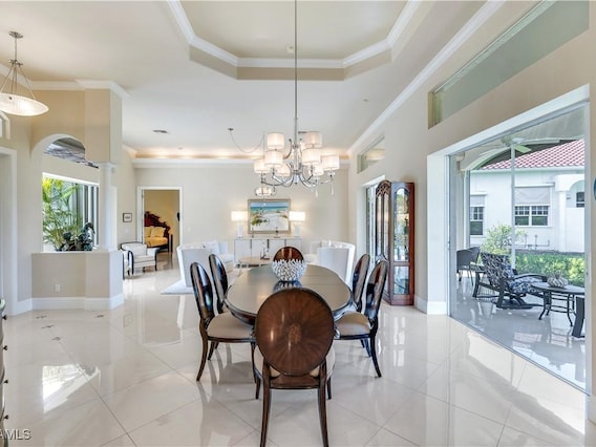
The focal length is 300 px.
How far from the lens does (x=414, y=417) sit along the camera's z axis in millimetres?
2030

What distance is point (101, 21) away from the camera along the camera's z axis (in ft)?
9.55

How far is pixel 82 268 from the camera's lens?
4.39m

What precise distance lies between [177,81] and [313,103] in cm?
209

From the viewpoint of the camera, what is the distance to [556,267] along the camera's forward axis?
128 inches

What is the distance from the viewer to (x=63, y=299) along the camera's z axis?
4.39m

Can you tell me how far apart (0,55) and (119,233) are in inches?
188

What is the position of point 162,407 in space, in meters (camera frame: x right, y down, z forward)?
(-0.98, 1.33, 2.12)

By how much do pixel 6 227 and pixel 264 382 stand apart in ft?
15.0

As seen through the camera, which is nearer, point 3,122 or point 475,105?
point 475,105

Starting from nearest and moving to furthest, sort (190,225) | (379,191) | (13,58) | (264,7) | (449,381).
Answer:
(449,381) → (264,7) → (13,58) → (379,191) → (190,225)

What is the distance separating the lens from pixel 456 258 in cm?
434

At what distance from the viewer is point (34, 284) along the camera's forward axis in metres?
4.36

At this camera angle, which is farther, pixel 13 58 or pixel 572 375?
pixel 13 58

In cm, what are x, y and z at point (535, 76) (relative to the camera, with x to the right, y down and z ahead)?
(189, -117, 238)

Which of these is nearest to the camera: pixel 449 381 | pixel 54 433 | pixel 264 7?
pixel 54 433

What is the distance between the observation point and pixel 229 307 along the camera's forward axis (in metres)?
2.13

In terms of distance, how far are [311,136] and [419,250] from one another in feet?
7.83

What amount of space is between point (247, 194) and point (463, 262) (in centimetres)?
605

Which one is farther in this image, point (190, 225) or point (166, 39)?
point (190, 225)

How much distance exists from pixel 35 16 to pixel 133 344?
3.44m

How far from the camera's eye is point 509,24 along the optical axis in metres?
2.64

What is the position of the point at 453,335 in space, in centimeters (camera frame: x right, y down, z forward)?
(182, 131, 348)
